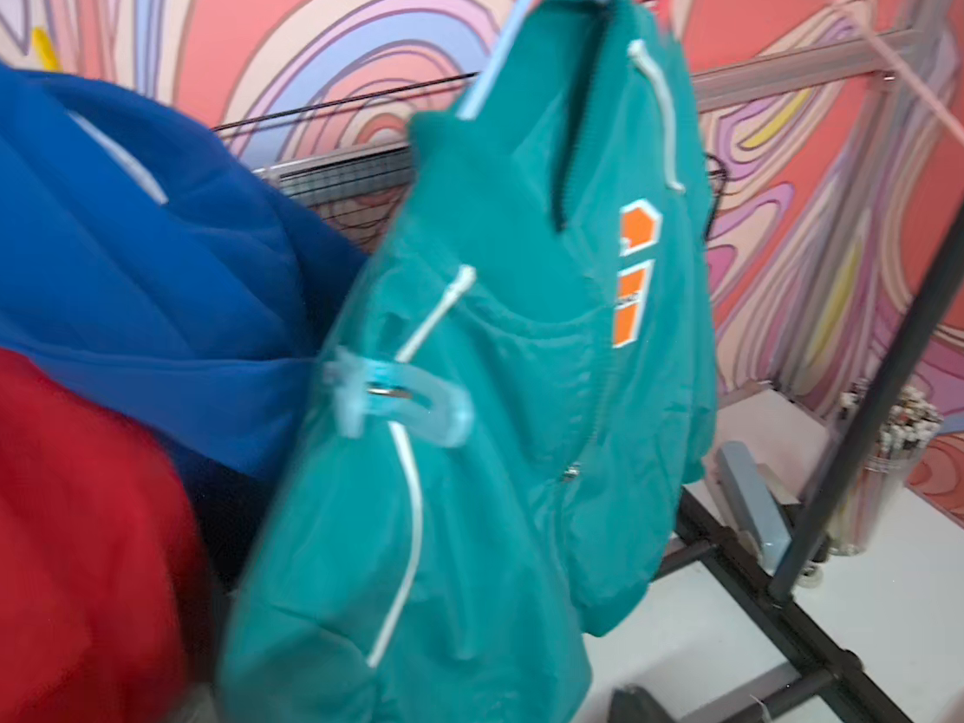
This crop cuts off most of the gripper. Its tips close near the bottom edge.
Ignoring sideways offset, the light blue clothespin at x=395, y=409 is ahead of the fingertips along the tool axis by 6.9 cm.
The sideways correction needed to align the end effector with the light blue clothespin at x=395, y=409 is 0.3 cm left.
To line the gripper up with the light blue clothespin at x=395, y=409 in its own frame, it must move 1.6 cm up.
